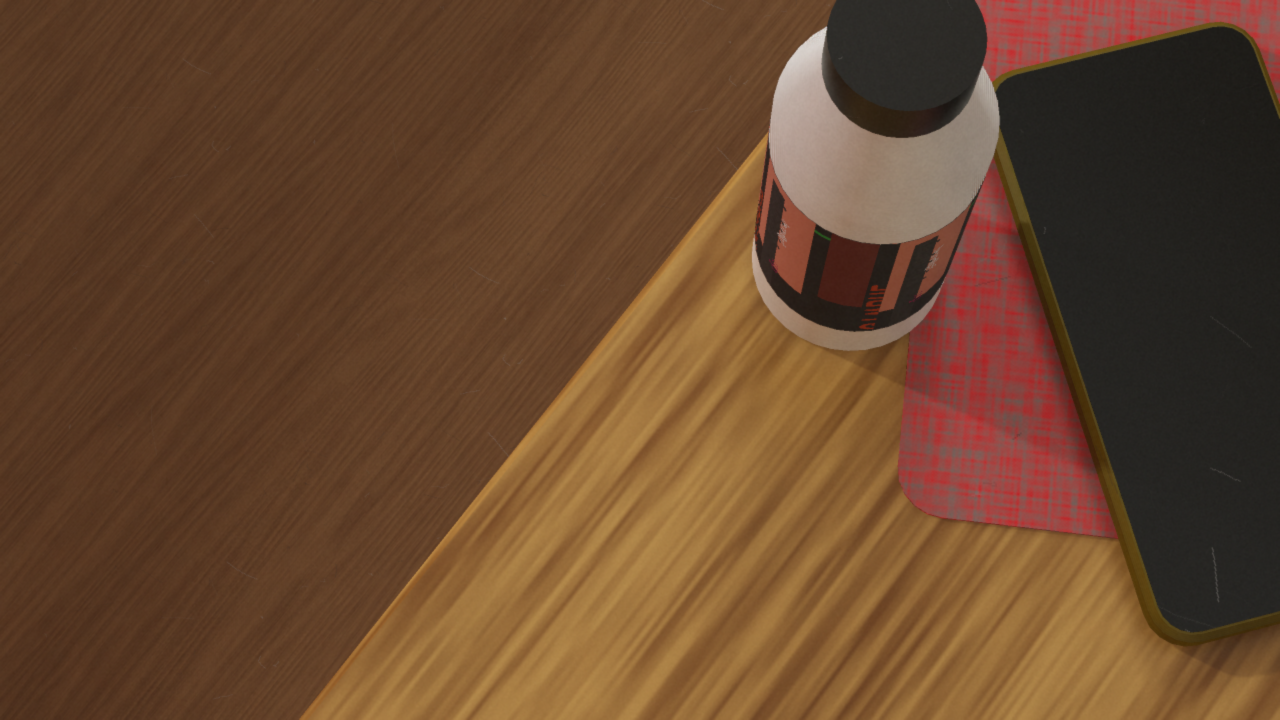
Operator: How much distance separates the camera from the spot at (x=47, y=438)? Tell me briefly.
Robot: About 1223 millimetres.
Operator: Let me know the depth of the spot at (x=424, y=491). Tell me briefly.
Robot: Roughly 1214 millimetres.
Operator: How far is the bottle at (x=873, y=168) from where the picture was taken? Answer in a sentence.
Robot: It's roughly 445 millimetres from the lens.
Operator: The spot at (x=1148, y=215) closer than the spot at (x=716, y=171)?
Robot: yep
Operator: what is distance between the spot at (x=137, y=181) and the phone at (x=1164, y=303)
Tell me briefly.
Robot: Just about 839 millimetres.
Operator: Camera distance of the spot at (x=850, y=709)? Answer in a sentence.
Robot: It's 515 millimetres away.
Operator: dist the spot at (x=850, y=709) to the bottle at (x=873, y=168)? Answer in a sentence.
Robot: I'd say 135 millimetres.
